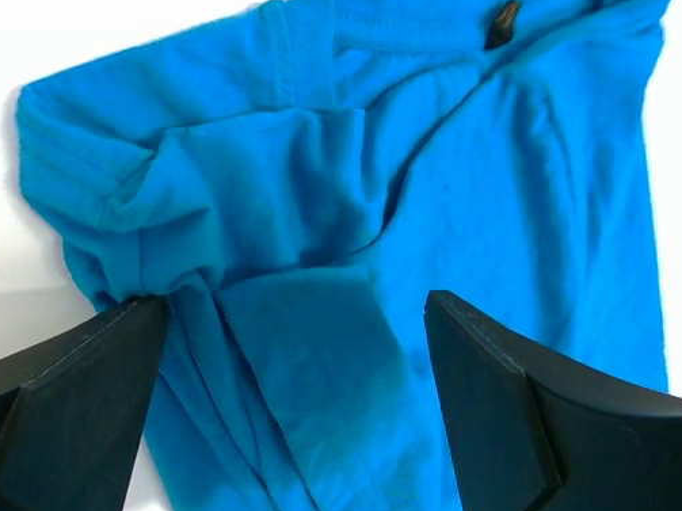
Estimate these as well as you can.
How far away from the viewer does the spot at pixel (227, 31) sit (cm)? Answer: 14.0 centimetres
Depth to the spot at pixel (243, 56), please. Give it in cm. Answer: 14.4 centimetres
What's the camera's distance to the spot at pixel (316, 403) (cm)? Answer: 15.7 centimetres
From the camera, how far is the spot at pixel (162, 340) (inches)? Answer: 5.7 inches
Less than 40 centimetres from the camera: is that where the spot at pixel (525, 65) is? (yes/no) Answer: Yes
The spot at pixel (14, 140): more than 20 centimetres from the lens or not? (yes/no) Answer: No
